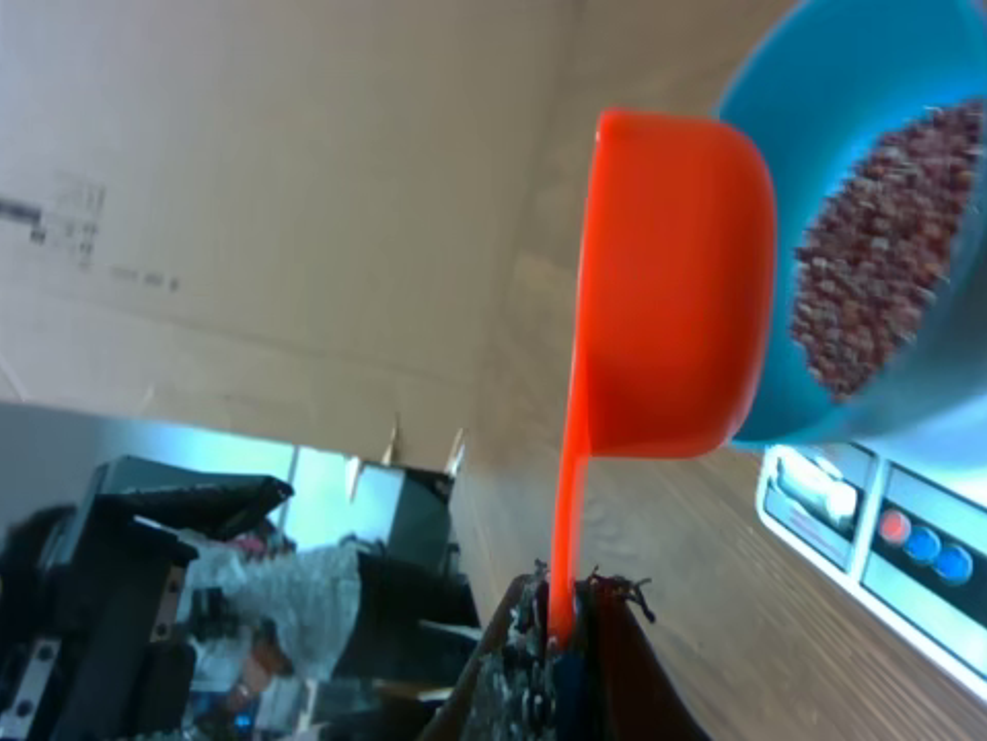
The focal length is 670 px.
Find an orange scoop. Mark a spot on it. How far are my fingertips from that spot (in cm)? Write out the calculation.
Where the fingertips would meet: at (581, 613), depth ≈ 9.5 cm
Orange scoop: at (677, 260), depth ≈ 9.9 cm
Forward = object depth - fingertip depth = 9.9 - 9.5 = 0.4 cm
Right of the fingertips ≈ 1.4 cm
Down from the fingertips ≈ -5.1 cm
Total distance = √(forward² + right² + down²) = √(0.4² + 1.4² + (-5.1)²) = 5.3 cm
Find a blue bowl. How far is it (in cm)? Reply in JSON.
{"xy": [864, 60], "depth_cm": 25.8}
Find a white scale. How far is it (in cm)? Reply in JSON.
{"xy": [946, 515], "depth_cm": 24.4}
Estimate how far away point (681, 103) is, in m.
0.578
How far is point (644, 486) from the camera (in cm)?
49.8
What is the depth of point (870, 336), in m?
0.254
